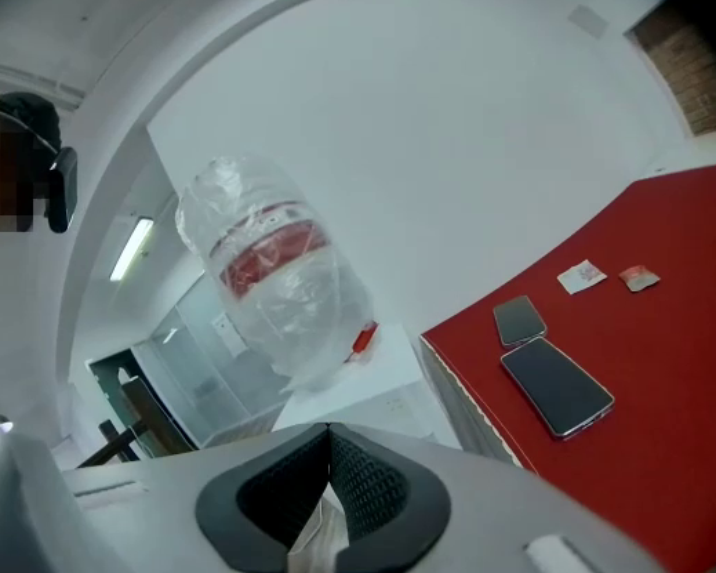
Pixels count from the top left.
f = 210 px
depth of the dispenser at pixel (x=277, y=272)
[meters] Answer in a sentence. From the lens, the dispenser at pixel (x=277, y=272) is about 0.29 m away.
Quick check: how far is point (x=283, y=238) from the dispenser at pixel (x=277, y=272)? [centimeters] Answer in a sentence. Measured point to point, point (x=283, y=238) and the dispenser at pixel (x=277, y=272) are 6 cm apart.
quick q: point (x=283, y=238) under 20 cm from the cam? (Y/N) N
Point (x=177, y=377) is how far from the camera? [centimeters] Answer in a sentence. The estimated depth of point (x=177, y=377) from the camera is 274 cm.
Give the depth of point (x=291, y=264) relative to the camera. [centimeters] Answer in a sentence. In camera coordinates, point (x=291, y=264) has a depth of 30 cm.
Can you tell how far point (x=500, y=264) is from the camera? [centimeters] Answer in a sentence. Looking through the camera, point (x=500, y=264) is about 54 cm away.
